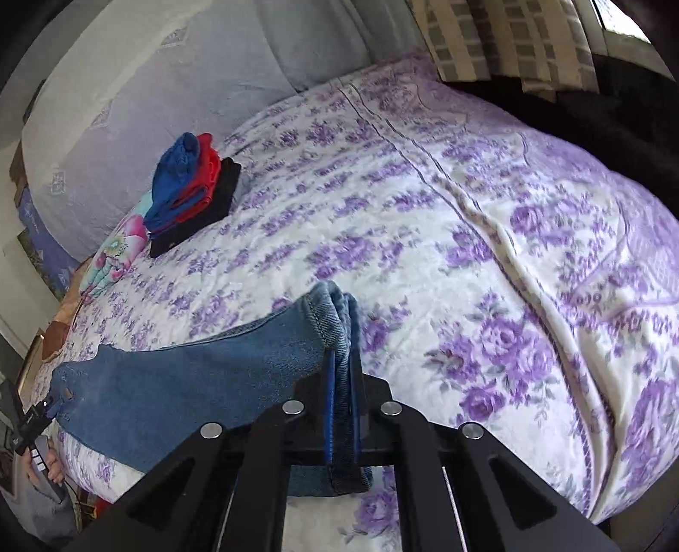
Question: From this vantage point, how far off is the spot at (x=480, y=127)? Round it.
Answer: The camera is 14 inches from the spot at (x=480, y=127).

Question: How much distance separates the camera from the spot at (x=239, y=89)? Round it.
Answer: Approximately 25 inches.

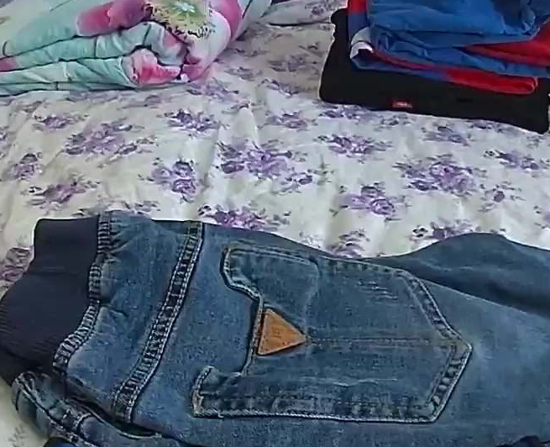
Question: From this vantage point, how far off is the spot at (x=420, y=52)? Round it.
Answer: The camera is 21 inches from the spot at (x=420, y=52).

Question: How much distance separates the camera from the spot at (x=184, y=307)? Round it.
Answer: Approximately 9 inches.

